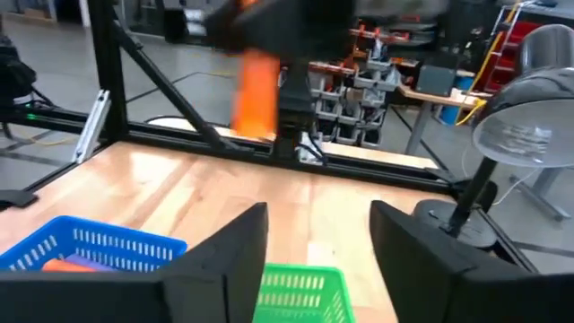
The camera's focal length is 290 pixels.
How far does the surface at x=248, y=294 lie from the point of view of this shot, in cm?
Roughly 7.8 cm.
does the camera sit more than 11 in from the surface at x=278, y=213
yes
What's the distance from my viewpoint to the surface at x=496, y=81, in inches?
Roughly 138.0 in.
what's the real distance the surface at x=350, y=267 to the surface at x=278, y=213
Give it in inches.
roughly 5.6 in
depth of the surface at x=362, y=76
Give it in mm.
It's roughly 2030 mm from the lens.
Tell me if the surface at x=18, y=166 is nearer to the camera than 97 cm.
no
